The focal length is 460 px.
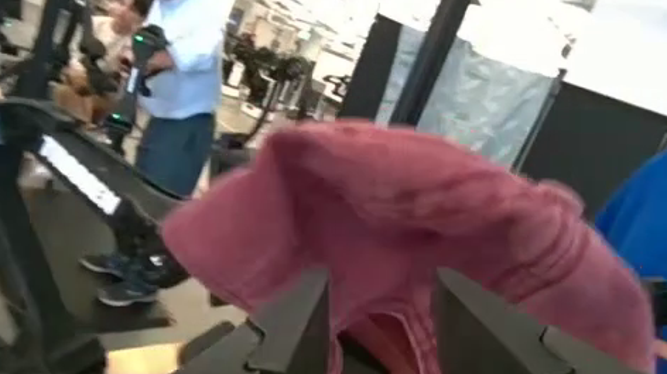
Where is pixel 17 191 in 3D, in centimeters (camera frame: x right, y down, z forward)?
(-32.4, 0.5, 47.8)

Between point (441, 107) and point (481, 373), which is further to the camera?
point (441, 107)

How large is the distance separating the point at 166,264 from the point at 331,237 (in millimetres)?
266

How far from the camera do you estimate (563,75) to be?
2188 mm

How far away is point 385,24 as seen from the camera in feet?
8.36

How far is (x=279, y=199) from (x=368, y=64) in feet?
8.29

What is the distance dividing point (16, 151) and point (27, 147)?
4.5 centimetres

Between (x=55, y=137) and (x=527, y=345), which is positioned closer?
(x=527, y=345)

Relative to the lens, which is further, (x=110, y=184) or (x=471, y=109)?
(x=471, y=109)

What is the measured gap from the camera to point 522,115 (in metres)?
2.28

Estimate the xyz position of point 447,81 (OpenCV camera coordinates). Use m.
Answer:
(0.621, -0.575, 2.500)

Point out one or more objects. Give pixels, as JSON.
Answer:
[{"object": "hat", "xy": [417, 220]}]

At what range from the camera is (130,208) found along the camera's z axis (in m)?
0.41

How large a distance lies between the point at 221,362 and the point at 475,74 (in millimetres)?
2556

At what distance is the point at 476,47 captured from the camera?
7.955 feet

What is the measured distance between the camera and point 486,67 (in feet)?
7.84

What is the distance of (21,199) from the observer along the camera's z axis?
1.593 feet

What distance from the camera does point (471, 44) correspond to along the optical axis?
7.999 feet
